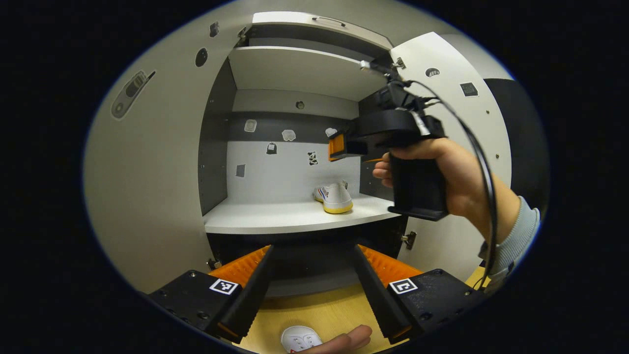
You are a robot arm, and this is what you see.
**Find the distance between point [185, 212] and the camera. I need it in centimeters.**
14.8 cm.

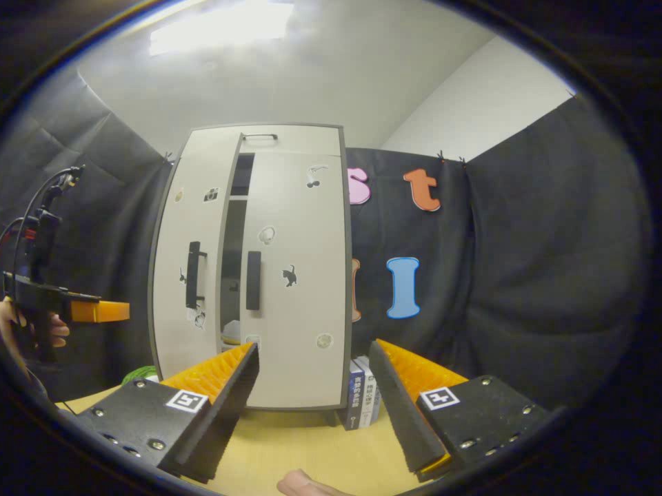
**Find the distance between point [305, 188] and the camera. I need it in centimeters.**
58.4 cm.

